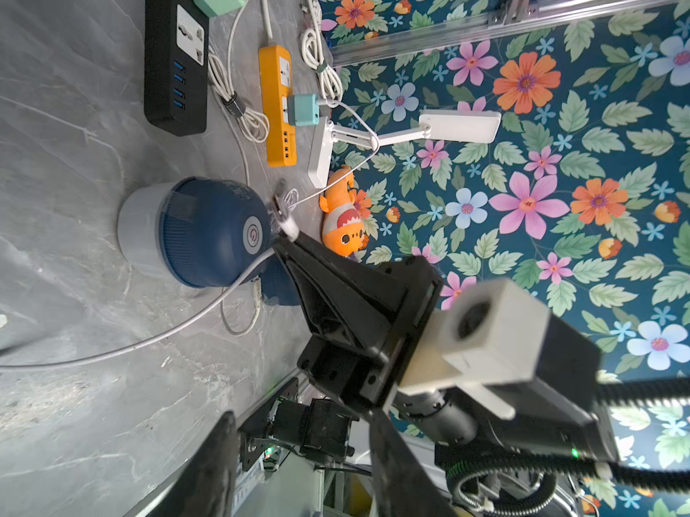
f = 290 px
Find the depth of the point at (3, 323). A rough figure will do. Reply in plain English.
Maybe 6in.

the camera and the navy blue domed meat grinder located at (196, 227) less than 15in apart? (Y/N)
Y.

What's the camera depth reading for the point at (556, 181)? A rough figure will do. Reply in plain English.
Depth: 27in.

What is the distance between the camera and the point at (490, 327)? A rough figure will do. Reply in plain English.
4in or so.

How far off is the point at (490, 327) from the navy blue domed meat grinder located at (196, 227)? A rough figure will do. Reply in plain English.
Roughly 7in in a straight line.

Guess how far the point at (549, 127) is from the lens. A rough figure will do. Reply in plain English.
Looks like 27in.

How far does the camera sit from the point at (516, 70)? A rough figure will do. Reply in plain English.
27in from the camera.

